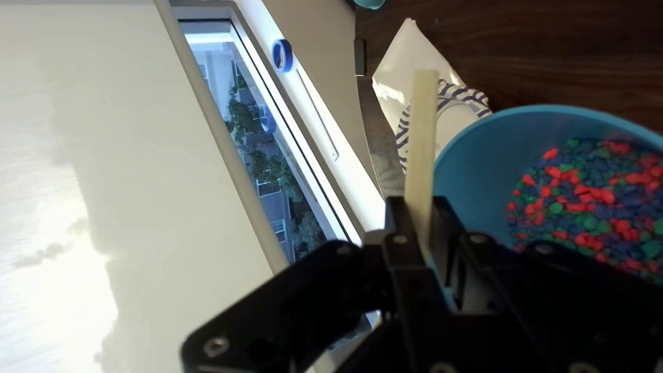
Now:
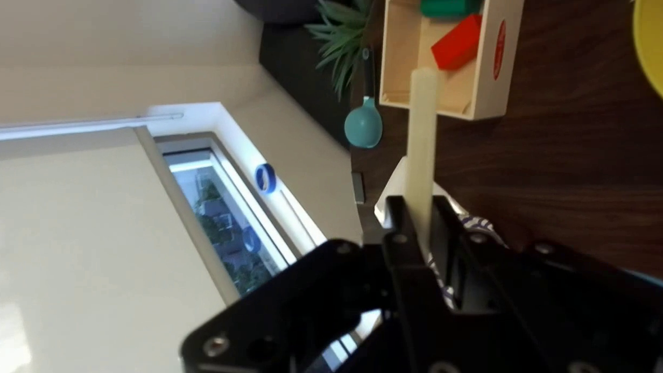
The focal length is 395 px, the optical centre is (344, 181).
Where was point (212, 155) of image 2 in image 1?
[232, 28]
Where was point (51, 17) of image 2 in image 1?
out of view
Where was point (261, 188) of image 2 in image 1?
[278, 68]
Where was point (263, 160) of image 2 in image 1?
[281, 34]
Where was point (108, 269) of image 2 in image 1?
[116, 127]
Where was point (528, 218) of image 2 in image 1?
[532, 95]
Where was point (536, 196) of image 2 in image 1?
[545, 69]
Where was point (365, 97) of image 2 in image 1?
out of view
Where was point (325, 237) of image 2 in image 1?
[335, 122]
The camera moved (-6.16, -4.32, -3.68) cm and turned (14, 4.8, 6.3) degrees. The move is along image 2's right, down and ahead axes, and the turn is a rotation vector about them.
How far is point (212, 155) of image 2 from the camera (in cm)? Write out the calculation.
Same point in image 1: (232, 28)
Lens distortion: small
Corrected for the turn = (232, 28) rotated by (-14, -4.8, -6.3) degrees = (192, 143)
Parallax in x = 192 - 212 = -20 px
Pixels from centre = 192 - 344 = -152 px
Depth = (focal length * move right - pixels from centre * move ahead) / parallax = (395 * (-6.16) - (-152) * (-3.68)) / (-20) = (-2433.2 - 559.36) / (-20) = -2992.56 / (-20) = 149.6 cm
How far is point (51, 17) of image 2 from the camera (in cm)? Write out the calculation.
Same point in image 1: out of view, so can't triangulate
Estimated depth ≈ 122.0 cm
